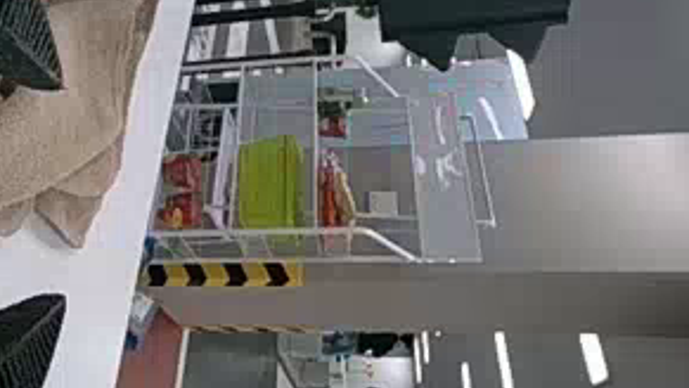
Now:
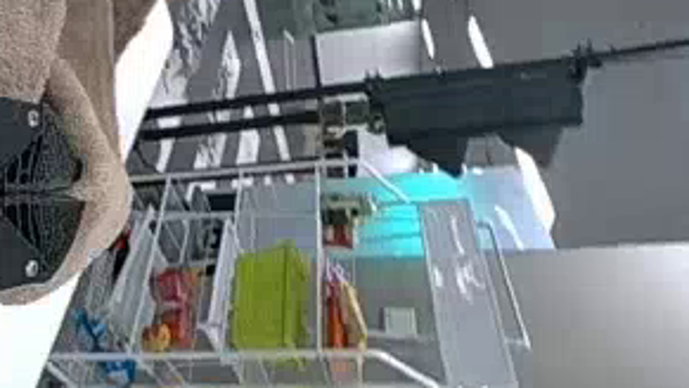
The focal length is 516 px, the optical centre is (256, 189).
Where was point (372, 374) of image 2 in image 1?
[359, 248]
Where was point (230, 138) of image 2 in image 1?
[221, 29]
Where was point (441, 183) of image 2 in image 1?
[429, 76]
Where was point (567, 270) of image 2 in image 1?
[537, 159]
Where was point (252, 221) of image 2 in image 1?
[253, 113]
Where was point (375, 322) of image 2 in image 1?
[361, 205]
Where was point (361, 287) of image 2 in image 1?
[351, 173]
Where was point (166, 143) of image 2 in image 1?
hidden
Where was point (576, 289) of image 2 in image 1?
[543, 176]
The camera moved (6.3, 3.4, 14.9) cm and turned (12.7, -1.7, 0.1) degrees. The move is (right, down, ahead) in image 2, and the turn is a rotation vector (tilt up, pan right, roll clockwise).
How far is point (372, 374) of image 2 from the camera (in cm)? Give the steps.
In image 1: (359, 248)
Lens distortion: small
Without the rotation = (359, 248) rotated by (-12.7, 1.7, -0.1) degrees = (381, 370)
Parallax in x = 381 - 372 = 9 px, too small to triangulate
Estimated depth ≈ 198.1 cm
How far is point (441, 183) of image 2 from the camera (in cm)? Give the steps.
In image 1: (429, 76)
Lens distortion: small
Without the rotation = (429, 76) rotated by (-12.7, 1.7, -0.1) degrees = (442, 191)
Parallax in y = 191 - 183 = 8 px, too small to triangulate
Estimated depth ≈ 259.0 cm
